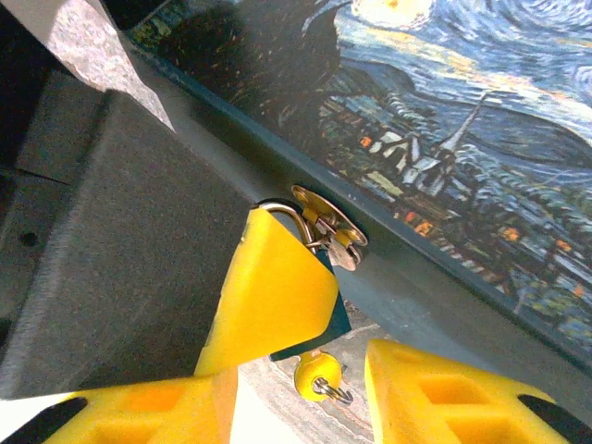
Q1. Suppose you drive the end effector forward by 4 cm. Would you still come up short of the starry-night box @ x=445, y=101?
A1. No.

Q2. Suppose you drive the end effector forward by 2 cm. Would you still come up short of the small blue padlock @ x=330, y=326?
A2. No.

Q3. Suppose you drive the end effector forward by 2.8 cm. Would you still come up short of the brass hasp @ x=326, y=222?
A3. No.

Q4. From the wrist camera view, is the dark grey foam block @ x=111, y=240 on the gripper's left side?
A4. Yes.

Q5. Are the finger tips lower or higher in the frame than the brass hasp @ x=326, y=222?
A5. Lower.

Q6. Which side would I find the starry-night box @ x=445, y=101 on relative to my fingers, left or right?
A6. Right.

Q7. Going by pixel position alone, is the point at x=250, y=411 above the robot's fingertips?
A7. No.

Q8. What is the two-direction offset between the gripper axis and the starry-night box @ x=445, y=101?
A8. 3.5 cm to the right and 6.1 cm up.

